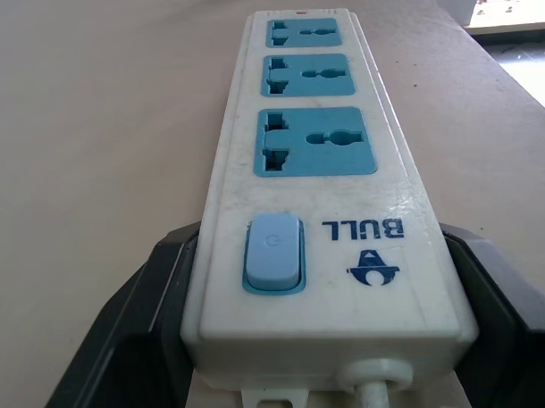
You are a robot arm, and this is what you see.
pale blue rocker switch (x, y): (x=273, y=253)
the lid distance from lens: Not in view.
proximity winner the spot at pixel (x=311, y=274) vs the spot at pixel (x=398, y=135): The spot at pixel (x=311, y=274).
